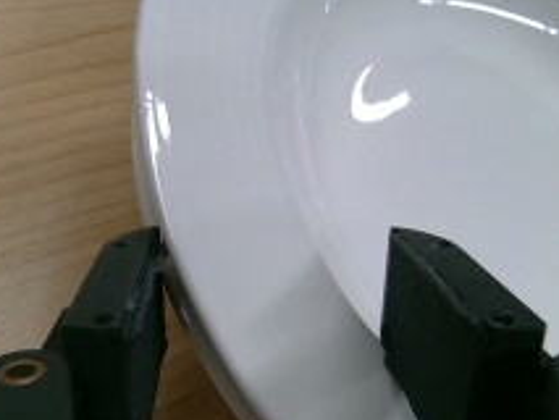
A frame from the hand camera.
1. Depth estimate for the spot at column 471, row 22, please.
18.7 cm
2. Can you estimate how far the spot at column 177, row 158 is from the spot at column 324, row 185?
5.7 cm
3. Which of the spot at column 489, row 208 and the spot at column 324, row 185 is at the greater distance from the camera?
The spot at column 489, row 208
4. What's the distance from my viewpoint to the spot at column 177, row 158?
9.6 cm
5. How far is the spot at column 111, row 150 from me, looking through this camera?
16.0 cm
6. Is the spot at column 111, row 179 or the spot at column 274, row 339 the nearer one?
The spot at column 274, row 339
